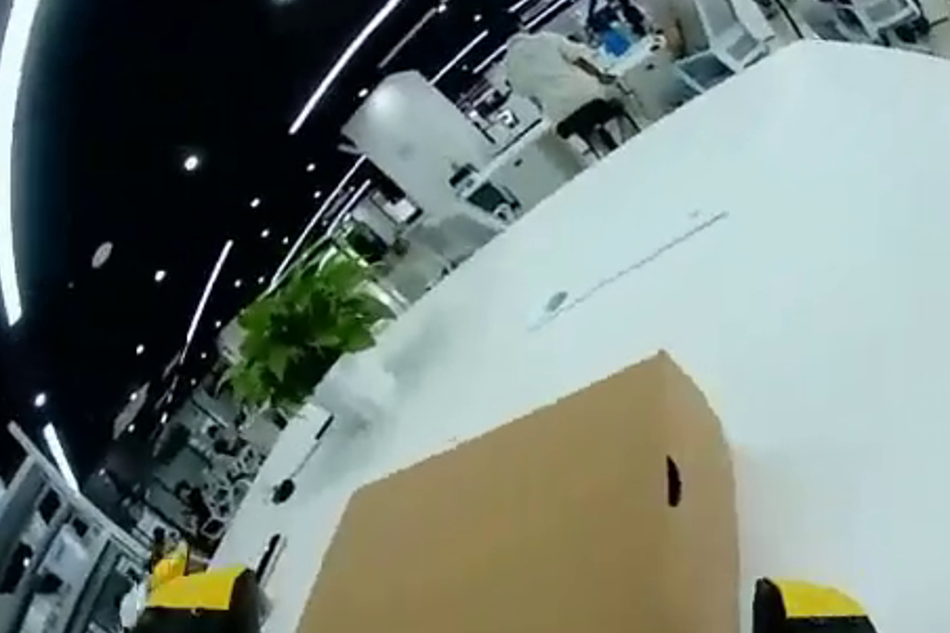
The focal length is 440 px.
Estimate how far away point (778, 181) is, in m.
0.361
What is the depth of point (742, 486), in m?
0.215
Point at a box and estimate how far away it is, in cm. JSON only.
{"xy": [551, 558], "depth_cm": 16.2}
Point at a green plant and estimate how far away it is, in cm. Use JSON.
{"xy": [318, 316], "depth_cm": 74.5}
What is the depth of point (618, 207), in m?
0.639
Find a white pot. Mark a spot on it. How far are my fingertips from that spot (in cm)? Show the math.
Where the fingertips would meet: pixel (527, 563), depth ≈ 12.8 cm
White pot: pixel (356, 394), depth ≈ 81.2 cm
Forward = object depth - fingertip depth = 81.2 - 12.8 = 68.4 cm
Right of the fingertips ≈ -26.5 cm
Down from the fingertips ≈ -3.3 cm
Total distance = √(forward² + right² + down²) = √(68.4² + (-26.5)² + (-3.3)²) = 73.4 cm
